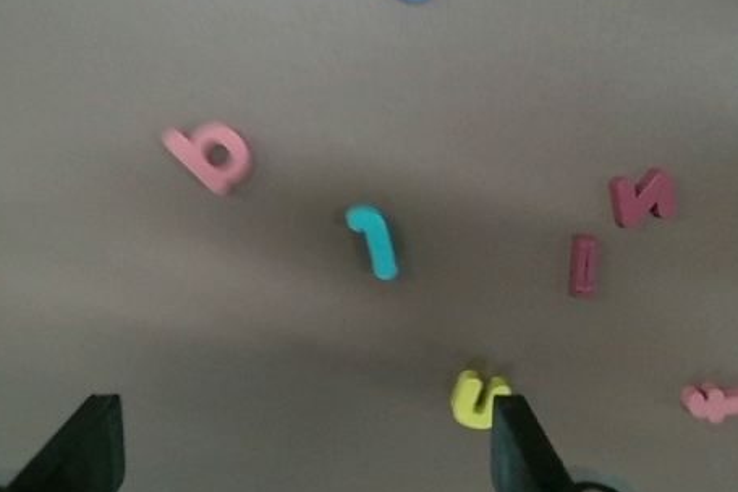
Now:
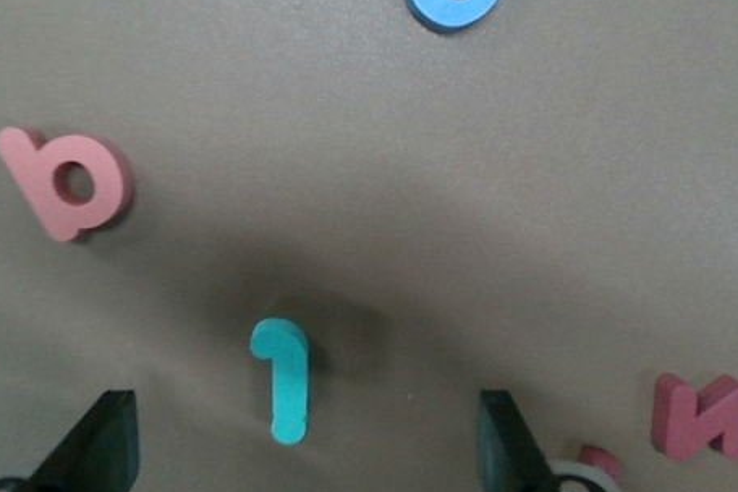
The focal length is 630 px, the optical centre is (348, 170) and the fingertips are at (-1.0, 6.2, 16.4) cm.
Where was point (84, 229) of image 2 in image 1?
[230, 183]
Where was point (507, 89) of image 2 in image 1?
[464, 25]
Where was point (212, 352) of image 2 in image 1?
[326, 236]
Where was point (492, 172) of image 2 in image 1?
[469, 79]
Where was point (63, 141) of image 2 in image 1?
[203, 129]
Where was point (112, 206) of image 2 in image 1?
[243, 165]
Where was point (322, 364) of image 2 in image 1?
[394, 225]
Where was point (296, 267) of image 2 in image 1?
[363, 171]
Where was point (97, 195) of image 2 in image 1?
[233, 159]
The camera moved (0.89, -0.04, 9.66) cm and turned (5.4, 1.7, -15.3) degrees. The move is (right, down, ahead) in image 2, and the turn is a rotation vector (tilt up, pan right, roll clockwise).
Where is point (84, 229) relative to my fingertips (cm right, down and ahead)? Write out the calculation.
In image 1: (230, 183)
Lens distortion: small
Without the rotation = (230, 183) rotated by (-5.4, -1.7, 15.3) degrees = (203, 208)
Parallax in x = 203 - 84 = 119 px
Pixels from centre = 203 - 348 = -145 px
Depth = (focal length × move right - pixels from centre × move ahead) / parallax = (630 × 0.89 - (-145) × 9.66) / 119 = (560.7 - (-1400.7)) / 119 = 1961.4 / 119 = 16.5 cm
Right of the camera = (x - centre x) × depth / focal length = (84 - 348) × 16.5 / 630 = -6.9 cm
Down from the camera = (y - centre y) × depth / focal length = (229 - 170) × 16.5 / 630 = 1.5 cm
Offset = (right, down, depth) - fingertips = (-6.9, 1.5, 16.5) - (-1.0, 6.2, 16.4) = (-5.9, -4.7, 0.1) cm
Between the fingers? no
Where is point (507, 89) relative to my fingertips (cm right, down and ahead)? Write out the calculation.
In image 1: (464, 25)
Lens distortion: small
Without the rotation = (464, 25) rotated by (-5.4, -1.7, 15.3) degrees = (469, 119)
Parallax in x = 469 - 507 = -38 px
Pixels from centre = 469 - 348 = 121 px
Depth = (focal length × move right - pixels from centre × move ahead) / parallax = (630 × 0.89 - 121 × 9.66) / (-38) = (560.7 - 1168.86) / (-38) = -608.16 / (-38) = 16.0 cm
Right of the camera = (x - centre x) × depth / focal length = (507 - 348) × 16.0 / 630 = 4.0 cm
Down from the camera = (y - centre y) × depth / focal length = (89 - 170) × 16.0 / 630 = -2.1 cm
Offset = (right, down, depth) - fingertips = (4.0, -2.1, 16.0) - (-1.0, 6.2, 16.4) = (5.0, -8.3, -0.4) cm
Between the fingers? no
